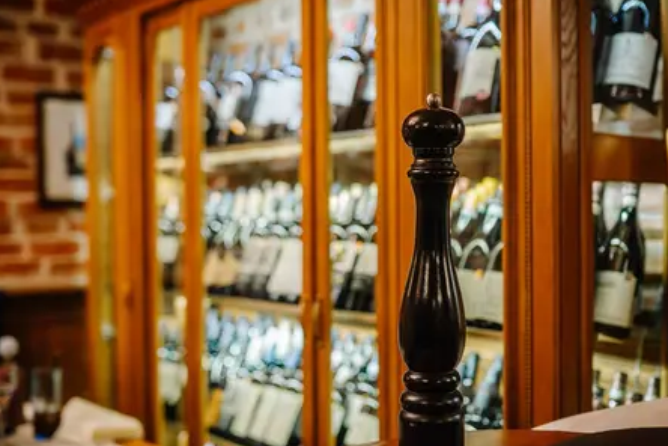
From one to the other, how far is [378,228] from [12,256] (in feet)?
7.02

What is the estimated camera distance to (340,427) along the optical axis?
2439 millimetres

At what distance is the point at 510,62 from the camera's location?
5.89 feet

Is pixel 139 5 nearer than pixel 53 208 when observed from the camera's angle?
Yes

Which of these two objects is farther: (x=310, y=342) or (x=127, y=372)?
(x=127, y=372)

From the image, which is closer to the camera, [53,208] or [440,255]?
[440,255]

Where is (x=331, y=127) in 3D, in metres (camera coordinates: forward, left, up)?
(2.39, 0.01, 0.27)

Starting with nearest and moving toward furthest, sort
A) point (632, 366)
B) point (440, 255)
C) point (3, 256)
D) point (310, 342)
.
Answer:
point (440, 255)
point (632, 366)
point (310, 342)
point (3, 256)

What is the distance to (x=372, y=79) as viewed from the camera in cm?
238

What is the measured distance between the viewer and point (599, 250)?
1842 millimetres

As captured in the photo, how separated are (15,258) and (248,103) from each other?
1385 mm

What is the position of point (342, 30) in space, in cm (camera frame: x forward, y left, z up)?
(249, -2, 56)

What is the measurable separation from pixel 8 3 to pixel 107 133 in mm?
730

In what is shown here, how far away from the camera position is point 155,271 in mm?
3158

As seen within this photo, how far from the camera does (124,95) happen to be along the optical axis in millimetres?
3252

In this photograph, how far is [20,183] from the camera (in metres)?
3.68

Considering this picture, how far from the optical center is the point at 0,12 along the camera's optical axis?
3.66 meters

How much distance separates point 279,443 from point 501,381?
1002 millimetres

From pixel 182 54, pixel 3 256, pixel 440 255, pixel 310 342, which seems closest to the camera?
pixel 440 255

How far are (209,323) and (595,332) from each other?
4.99ft

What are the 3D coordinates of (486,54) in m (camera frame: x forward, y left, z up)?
(2.00, -0.36, 0.40)

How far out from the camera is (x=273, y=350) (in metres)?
2.84

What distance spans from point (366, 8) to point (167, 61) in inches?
41.7
